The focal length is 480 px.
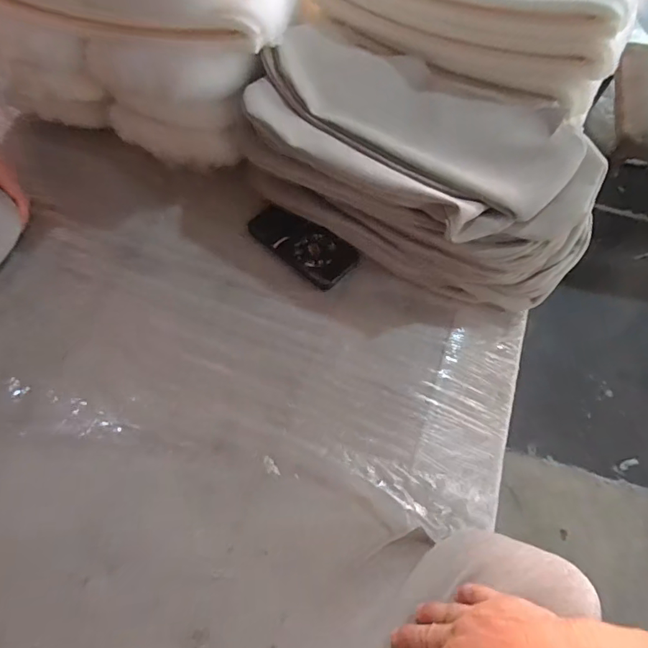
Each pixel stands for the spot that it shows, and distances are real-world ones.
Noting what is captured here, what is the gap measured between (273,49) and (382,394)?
0.500 m

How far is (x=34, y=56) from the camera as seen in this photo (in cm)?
66.5

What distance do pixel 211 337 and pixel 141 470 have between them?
0.180 metres

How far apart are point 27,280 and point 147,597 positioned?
45.4cm

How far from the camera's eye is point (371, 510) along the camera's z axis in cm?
54.1

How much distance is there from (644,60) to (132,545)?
68.98 inches

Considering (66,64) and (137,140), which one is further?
(137,140)

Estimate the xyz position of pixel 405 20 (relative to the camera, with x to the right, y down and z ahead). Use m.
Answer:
(0.123, -0.455, 0.716)

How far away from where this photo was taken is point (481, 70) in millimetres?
733

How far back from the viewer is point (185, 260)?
68.4 cm

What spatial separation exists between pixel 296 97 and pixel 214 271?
0.264 meters

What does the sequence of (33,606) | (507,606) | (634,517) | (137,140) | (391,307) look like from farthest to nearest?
1. (634,517)
2. (137,140)
3. (391,307)
4. (33,606)
5. (507,606)

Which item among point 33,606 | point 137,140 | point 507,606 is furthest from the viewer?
point 137,140

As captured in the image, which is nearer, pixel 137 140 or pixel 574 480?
pixel 137 140

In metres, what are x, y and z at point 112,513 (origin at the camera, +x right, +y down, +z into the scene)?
(-0.239, 0.214, 0.540)

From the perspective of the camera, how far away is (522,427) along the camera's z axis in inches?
53.26

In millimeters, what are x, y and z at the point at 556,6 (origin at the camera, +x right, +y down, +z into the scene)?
(313, -428, 642)

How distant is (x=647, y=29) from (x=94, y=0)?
196.8 centimetres

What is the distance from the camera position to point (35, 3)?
61.1cm

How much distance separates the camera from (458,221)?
0.563 m

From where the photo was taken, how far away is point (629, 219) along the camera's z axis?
1665mm

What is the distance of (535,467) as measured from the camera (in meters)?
1.276

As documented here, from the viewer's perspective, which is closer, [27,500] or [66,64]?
[27,500]
